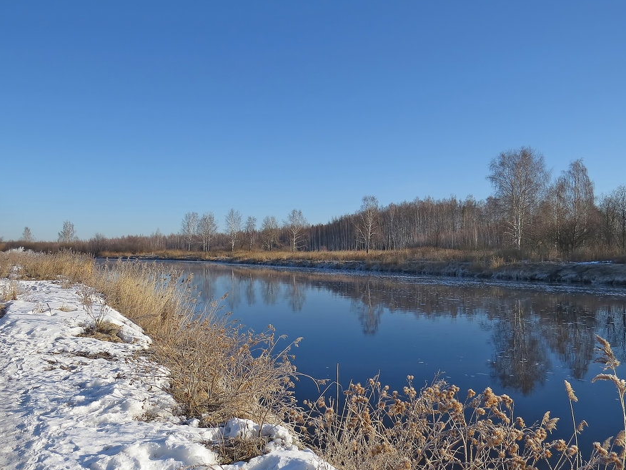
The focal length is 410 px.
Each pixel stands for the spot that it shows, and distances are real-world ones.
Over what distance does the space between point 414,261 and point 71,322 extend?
24.1m

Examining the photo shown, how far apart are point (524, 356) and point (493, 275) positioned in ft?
50.2

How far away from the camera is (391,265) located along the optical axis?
93.5 feet

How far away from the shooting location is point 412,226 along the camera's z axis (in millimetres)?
57025

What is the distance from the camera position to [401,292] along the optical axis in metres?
16.4

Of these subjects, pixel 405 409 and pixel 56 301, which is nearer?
pixel 405 409

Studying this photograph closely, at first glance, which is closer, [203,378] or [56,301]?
[203,378]

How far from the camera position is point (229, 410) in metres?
3.66

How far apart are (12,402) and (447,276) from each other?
2243cm

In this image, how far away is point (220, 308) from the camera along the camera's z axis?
35.7ft

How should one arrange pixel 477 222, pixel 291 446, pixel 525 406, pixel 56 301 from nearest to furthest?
1. pixel 291 446
2. pixel 525 406
3. pixel 56 301
4. pixel 477 222

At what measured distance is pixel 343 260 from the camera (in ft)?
113

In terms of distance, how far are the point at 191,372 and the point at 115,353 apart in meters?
2.12

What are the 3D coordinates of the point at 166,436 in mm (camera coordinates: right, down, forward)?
(-1106, 1527, 3023)

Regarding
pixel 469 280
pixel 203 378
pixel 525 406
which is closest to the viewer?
pixel 203 378

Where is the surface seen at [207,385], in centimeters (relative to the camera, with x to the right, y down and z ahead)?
(-105, 151, 400)

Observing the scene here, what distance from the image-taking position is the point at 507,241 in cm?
3055

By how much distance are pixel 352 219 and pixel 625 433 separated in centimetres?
6978

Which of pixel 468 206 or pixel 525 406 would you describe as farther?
pixel 468 206

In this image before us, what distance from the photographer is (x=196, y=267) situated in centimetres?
3407

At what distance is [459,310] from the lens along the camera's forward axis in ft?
39.3

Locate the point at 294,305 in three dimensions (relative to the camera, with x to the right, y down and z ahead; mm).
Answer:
(-601, 2331, 13260)

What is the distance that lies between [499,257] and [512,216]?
22.5ft
